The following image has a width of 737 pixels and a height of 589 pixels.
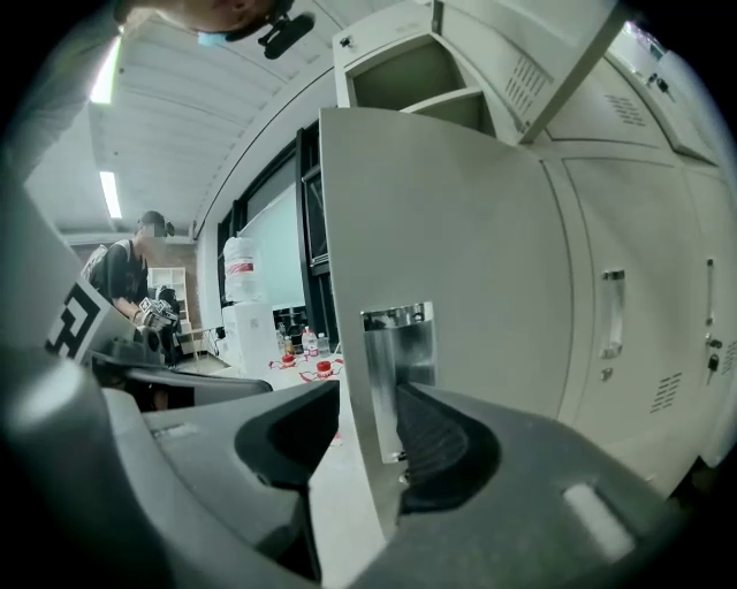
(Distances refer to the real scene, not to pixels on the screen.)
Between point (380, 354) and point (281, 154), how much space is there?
2515 millimetres

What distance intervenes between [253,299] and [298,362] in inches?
22.71

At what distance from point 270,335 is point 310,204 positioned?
3.652 feet

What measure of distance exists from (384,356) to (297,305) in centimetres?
163.6

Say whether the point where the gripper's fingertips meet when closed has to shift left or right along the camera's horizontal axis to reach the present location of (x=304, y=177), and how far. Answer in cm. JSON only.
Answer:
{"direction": "left", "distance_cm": 56.7}

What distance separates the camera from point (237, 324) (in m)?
0.93

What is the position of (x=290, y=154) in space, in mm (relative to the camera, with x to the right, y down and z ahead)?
(-925, -1633, 1609)

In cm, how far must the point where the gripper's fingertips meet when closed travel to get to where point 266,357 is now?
124.3

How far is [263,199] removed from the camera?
6.476 ft

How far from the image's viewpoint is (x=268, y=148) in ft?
4.97

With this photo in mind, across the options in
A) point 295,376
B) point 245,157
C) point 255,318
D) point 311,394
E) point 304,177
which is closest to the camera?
point 311,394

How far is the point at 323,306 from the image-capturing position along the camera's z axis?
142.7cm

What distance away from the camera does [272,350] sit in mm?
1105

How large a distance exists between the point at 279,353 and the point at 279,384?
1.599 ft

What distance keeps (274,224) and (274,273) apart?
1.787ft

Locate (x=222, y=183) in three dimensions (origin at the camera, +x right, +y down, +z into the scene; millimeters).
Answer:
(-2151, -1621, 1830)

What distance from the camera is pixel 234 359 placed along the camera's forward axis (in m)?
0.98

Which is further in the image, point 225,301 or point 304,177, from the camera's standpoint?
point 225,301

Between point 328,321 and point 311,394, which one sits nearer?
point 311,394

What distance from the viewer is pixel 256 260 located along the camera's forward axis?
1.12 metres

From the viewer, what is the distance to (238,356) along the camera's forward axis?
0.94 meters

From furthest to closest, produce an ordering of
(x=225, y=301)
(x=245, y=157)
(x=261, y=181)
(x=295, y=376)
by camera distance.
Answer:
(x=225, y=301) > (x=261, y=181) > (x=245, y=157) > (x=295, y=376)

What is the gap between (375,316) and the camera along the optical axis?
100mm

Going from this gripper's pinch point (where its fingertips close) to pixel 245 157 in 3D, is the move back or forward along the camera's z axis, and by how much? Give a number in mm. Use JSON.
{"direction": "forward", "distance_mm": 1416}

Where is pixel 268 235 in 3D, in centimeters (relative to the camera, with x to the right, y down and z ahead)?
(-117.0, -68.3, 179.6)

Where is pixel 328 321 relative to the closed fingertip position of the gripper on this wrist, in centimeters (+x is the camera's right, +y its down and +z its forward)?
(-34.5, 18.3, 134.8)

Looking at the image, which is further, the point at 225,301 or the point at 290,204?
the point at 225,301
